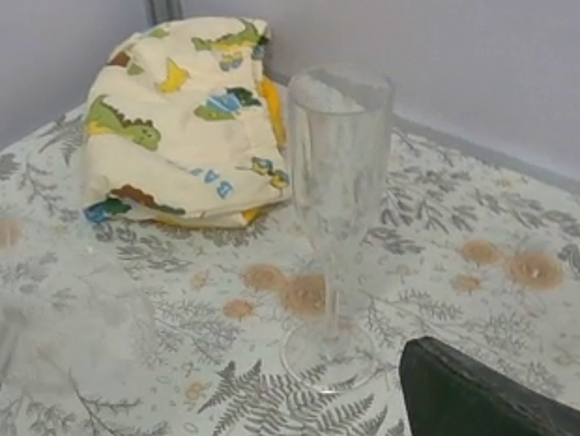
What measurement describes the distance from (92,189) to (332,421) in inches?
10.85

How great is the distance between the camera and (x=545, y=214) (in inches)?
24.97

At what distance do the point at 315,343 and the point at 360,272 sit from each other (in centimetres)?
8.2

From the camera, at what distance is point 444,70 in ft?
2.352

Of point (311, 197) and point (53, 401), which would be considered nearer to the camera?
point (311, 197)

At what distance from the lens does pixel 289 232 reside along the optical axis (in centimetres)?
61.8

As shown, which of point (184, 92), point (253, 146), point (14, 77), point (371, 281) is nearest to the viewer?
point (371, 281)

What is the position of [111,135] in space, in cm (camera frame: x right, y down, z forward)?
(-15.6, -7.2, 63.2)

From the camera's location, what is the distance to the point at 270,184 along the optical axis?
61.9cm

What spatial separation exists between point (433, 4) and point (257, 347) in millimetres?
360

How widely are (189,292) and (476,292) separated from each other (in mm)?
215

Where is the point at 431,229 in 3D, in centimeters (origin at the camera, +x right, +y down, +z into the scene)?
(11.4, 1.0, 62.0)

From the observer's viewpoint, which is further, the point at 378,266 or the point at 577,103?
the point at 577,103

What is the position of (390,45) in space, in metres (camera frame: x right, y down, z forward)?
(0.095, -0.166, 0.740)

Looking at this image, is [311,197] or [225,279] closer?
[311,197]

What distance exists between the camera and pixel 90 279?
57.6cm

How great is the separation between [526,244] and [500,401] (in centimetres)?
51.9

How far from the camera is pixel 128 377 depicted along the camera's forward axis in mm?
499

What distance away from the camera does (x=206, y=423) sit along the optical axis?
470 millimetres

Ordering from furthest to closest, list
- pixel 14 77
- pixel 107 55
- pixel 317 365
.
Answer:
pixel 107 55, pixel 14 77, pixel 317 365

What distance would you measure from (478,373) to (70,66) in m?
0.786

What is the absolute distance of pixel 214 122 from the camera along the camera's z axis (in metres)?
0.660

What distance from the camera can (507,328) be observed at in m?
0.535
